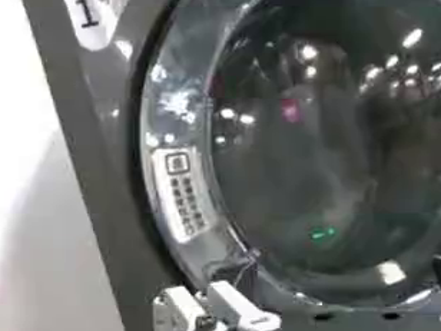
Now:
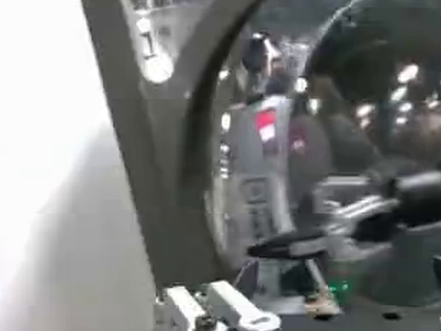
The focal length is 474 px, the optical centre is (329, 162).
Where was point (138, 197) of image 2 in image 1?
[78, 171]
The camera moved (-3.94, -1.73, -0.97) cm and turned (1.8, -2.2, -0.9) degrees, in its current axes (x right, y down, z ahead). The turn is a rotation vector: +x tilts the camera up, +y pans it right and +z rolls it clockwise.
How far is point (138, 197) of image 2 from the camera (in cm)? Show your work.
Match in image 1: (78, 171)
Lens distortion: small
Without the rotation = (78, 171) rotated by (-1.8, 2.2, 0.9) degrees = (100, 182)
Shift in x = 100 − 138 = -38 px
Pixels from centre = 100 − 329 = -229 px
Depth = (focal length × move right − pixels from centre × move ahead) ÷ shift = (474 × (-3.94) − (-229) × (-0.97)) ÷ (-38) = (-1867.56 − 222.13) ÷ (-38) = -2089.69 ÷ (-38) = 55.0 cm
